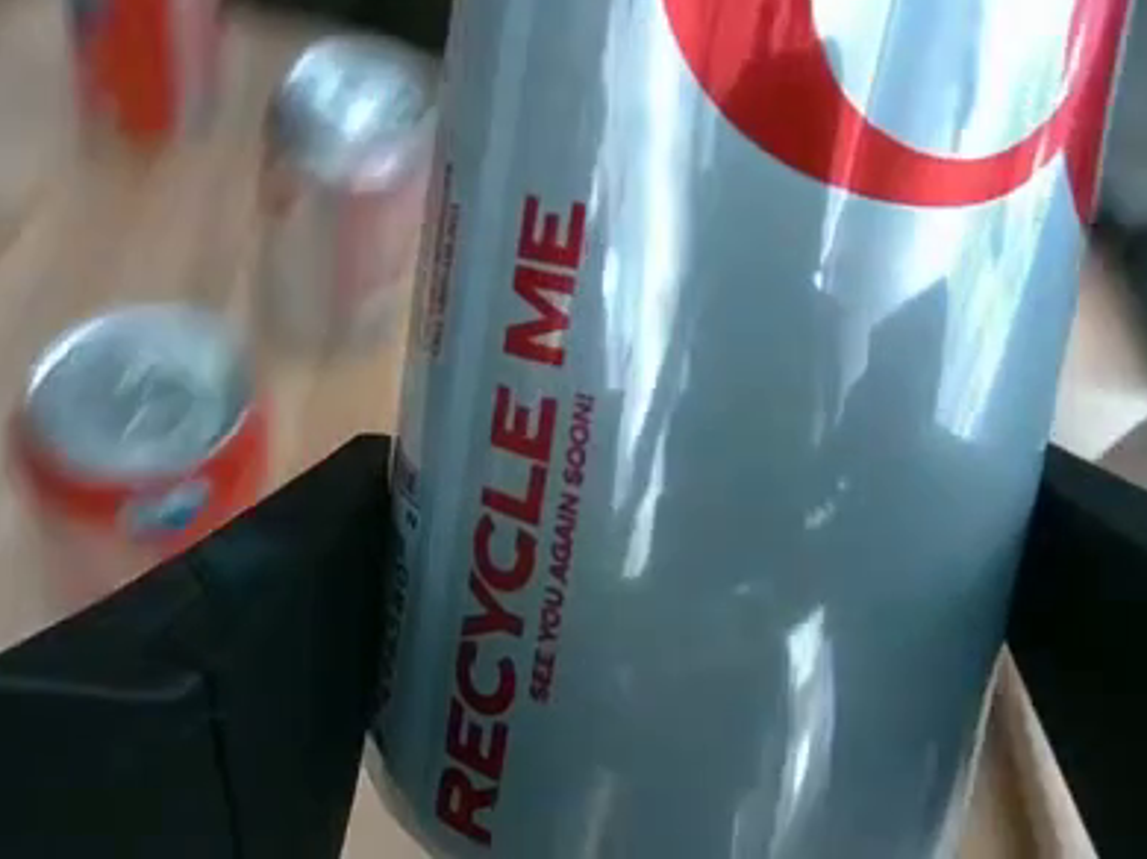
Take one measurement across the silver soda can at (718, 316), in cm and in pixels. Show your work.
Actual size: about 5.5 cm
Edge pixels: (427, 278), (1060, 362)
Size in pixels = sqrt((1060 - 427)^2 + (362 - 278)^2) = 639 px
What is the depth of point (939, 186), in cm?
7.3
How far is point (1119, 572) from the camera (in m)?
0.08
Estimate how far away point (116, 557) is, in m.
0.25
